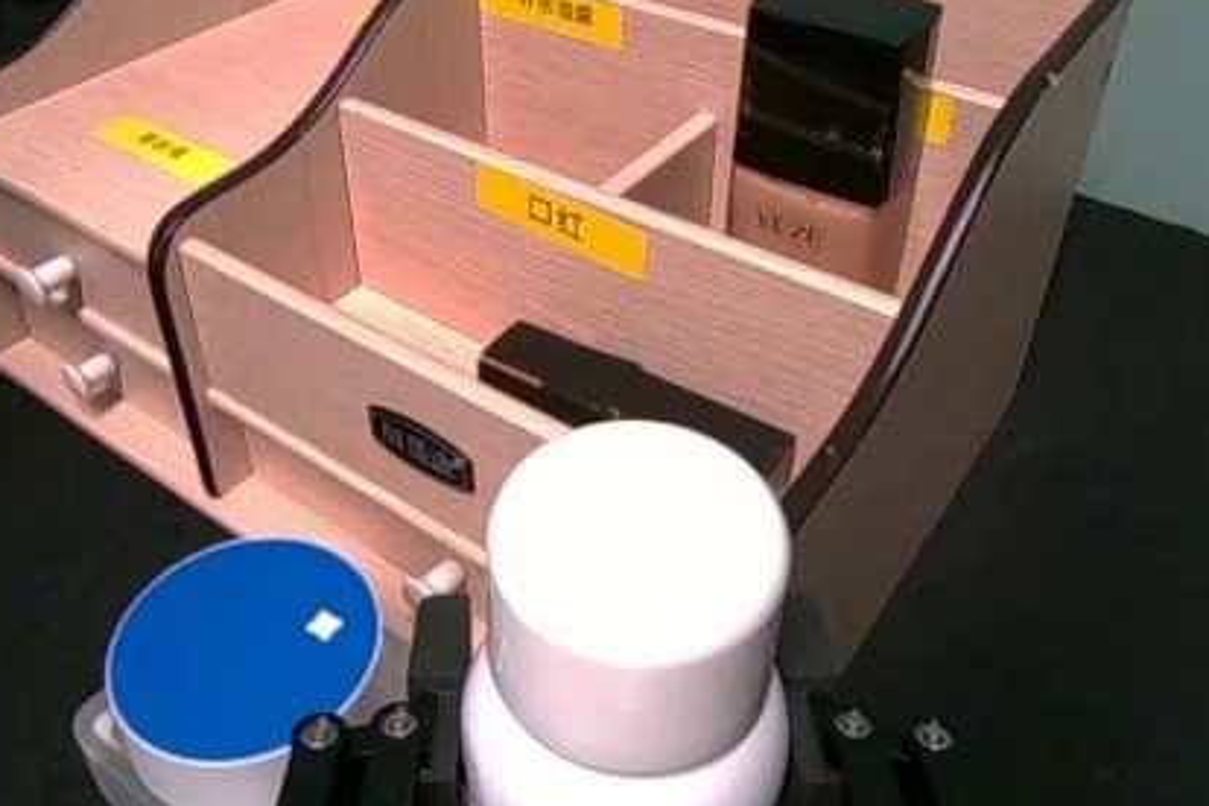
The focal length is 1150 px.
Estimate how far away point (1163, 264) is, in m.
0.420
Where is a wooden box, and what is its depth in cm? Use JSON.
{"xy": [360, 51], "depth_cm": 30.9}
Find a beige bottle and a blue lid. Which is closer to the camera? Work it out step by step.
Beige bottle: at (827, 141), depth ~ 25.5 cm
Blue lid: at (252, 638), depth ~ 22.6 cm
Compare the depths: 22.6 < 25.5
Closer: blue lid
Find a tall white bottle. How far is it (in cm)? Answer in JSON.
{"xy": [620, 702], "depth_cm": 11.7}
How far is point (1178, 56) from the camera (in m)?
0.430
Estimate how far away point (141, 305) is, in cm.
30.5
